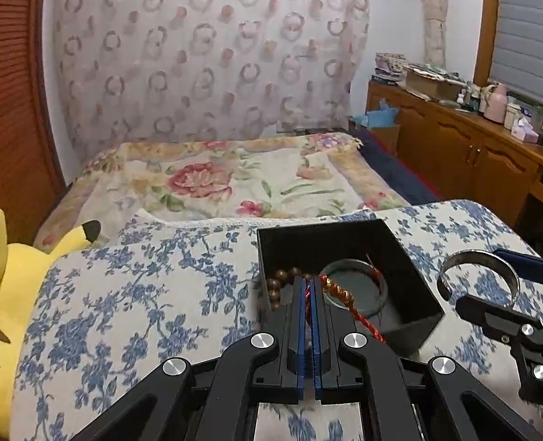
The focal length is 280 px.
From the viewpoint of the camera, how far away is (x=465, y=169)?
126.7 cm

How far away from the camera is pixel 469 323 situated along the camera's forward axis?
221 millimetres

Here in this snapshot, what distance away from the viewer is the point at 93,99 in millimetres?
1583

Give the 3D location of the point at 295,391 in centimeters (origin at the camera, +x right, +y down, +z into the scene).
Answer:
(0.5, 4.5, 6.5)

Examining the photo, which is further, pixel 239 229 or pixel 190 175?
pixel 190 175

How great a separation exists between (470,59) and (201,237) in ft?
6.94

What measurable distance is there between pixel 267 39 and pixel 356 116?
0.88 metres

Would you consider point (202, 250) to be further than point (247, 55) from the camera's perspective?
No

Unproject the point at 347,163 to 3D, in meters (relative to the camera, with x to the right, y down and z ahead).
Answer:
(0.322, -0.245, 1.167)

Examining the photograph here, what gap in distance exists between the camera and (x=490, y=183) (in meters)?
1.11

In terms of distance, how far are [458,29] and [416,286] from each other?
2.21 m

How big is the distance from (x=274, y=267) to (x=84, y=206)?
84.7 cm

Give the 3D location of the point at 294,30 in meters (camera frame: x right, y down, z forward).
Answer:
(0.124, -1.336, 1.663)

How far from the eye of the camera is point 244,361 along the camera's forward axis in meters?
0.07

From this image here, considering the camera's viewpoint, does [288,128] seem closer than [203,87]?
No

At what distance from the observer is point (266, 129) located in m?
2.08

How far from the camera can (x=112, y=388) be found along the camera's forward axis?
18.0 centimetres

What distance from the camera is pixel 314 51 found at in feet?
5.79

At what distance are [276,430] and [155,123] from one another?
6.702 ft

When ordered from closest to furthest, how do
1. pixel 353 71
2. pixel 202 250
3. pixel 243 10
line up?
pixel 202 250
pixel 243 10
pixel 353 71

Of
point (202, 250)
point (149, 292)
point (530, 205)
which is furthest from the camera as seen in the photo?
point (530, 205)

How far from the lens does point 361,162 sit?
117.5 centimetres

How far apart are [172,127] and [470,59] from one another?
2199 mm
